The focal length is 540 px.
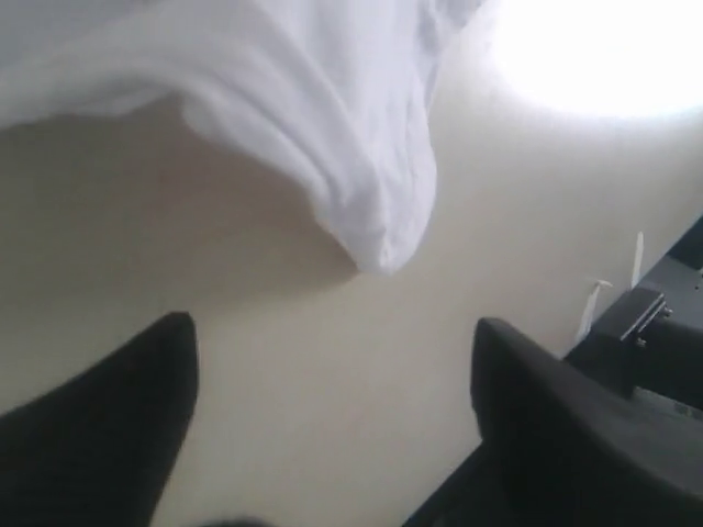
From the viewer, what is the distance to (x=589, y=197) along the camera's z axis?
38.6cm

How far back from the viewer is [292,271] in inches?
7.54

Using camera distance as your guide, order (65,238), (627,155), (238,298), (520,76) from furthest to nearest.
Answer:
(627,155)
(520,76)
(238,298)
(65,238)

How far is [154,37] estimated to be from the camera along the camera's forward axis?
0.465ft

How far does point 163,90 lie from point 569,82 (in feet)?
0.871

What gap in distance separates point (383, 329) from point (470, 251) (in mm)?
72

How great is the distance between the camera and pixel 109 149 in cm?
13.9

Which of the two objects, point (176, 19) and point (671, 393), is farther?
point (671, 393)

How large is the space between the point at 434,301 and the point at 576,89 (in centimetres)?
17.5

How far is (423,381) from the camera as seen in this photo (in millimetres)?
269

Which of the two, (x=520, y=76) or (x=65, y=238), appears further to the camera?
(x=520, y=76)

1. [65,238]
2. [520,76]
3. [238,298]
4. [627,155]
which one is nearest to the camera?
[65,238]

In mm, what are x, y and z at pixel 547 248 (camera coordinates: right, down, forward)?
(127, 6, 349)

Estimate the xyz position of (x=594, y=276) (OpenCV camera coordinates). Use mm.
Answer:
(192, 29, 425)

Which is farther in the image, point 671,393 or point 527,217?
point 671,393

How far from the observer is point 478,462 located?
1.073ft

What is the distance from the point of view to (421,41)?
220 mm

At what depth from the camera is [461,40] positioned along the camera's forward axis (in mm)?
240

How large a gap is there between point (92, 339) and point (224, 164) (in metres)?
0.061

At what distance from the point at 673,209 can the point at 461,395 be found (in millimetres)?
394

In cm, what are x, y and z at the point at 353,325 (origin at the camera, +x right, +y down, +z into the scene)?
(0.2, 3.5, 22.1)

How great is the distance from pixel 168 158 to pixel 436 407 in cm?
19.6

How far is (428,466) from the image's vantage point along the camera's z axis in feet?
0.945
